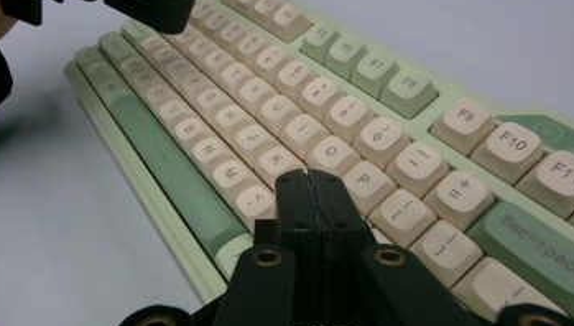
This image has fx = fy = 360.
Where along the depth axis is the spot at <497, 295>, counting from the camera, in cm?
10.8 centimeters
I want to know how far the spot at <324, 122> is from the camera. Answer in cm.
16.5 centimeters
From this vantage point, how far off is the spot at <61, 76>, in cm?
27.8 centimeters
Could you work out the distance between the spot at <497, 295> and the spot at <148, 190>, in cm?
14.4 centimeters
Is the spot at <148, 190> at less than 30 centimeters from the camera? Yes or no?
yes
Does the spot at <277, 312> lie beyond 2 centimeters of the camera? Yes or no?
yes
